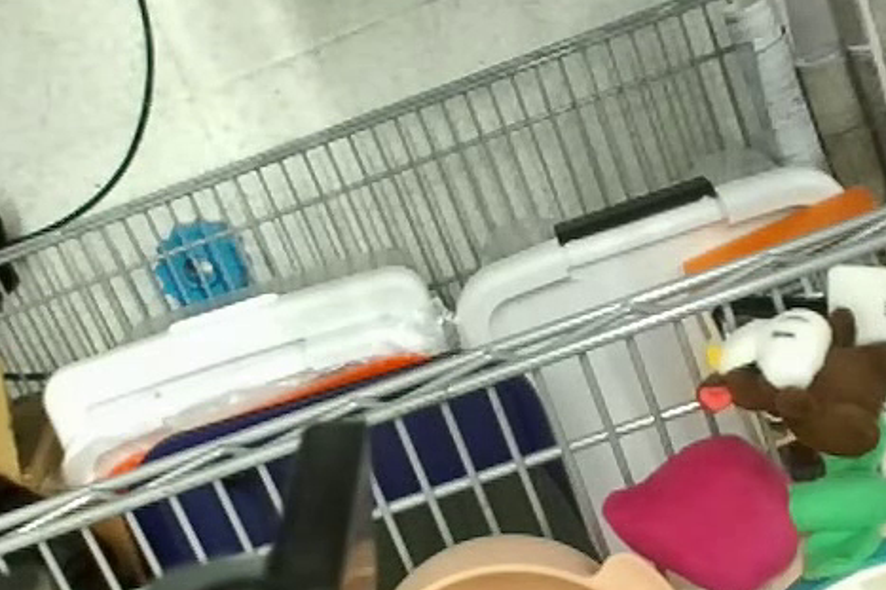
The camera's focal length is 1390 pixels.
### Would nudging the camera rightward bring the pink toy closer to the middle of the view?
yes

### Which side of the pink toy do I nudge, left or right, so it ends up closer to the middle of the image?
right

